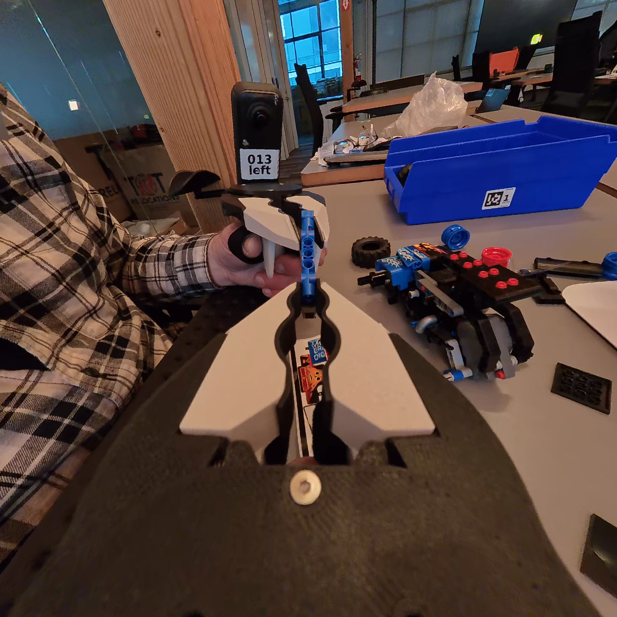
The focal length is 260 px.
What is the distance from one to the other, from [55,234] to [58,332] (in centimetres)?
9.1

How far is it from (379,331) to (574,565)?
0.558 ft

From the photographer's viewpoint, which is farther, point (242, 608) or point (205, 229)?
point (205, 229)

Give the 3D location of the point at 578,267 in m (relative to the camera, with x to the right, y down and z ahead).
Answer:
(0.302, -0.046, 0.289)

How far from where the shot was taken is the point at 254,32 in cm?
372.7

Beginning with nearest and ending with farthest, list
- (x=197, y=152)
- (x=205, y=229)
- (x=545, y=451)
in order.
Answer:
(x=545, y=451), (x=197, y=152), (x=205, y=229)

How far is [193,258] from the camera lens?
0.327 meters

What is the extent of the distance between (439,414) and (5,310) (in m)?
0.289

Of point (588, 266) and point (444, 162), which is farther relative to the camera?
point (444, 162)

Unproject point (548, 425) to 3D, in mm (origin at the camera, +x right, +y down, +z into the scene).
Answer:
(171, 83, 184)

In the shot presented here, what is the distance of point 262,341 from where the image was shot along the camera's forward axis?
0.090m

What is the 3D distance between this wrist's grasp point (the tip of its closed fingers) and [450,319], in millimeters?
147

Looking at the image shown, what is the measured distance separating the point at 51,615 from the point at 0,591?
0.206m

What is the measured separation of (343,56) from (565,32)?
3007 mm

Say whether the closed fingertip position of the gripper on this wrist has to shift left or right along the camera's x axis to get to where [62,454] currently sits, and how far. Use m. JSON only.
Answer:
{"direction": "left", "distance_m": 0.183}

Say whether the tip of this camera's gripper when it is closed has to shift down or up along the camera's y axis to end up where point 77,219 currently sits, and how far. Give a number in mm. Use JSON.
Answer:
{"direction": "up", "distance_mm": 77}

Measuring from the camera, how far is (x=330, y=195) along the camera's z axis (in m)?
0.642

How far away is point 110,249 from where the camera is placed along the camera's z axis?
0.335 m

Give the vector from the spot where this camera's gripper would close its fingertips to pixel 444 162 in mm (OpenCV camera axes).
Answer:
(197, -197, 223)

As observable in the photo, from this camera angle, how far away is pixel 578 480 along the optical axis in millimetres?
159

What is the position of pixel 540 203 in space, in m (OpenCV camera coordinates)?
(0.367, -0.166, 0.410)

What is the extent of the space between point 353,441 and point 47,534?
0.223 metres

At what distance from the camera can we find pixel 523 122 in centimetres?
49.8

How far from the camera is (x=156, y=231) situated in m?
2.253

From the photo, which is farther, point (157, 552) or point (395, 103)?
point (395, 103)

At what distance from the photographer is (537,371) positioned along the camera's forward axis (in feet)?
0.708

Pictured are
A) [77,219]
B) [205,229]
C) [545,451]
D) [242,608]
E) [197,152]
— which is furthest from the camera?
[205,229]
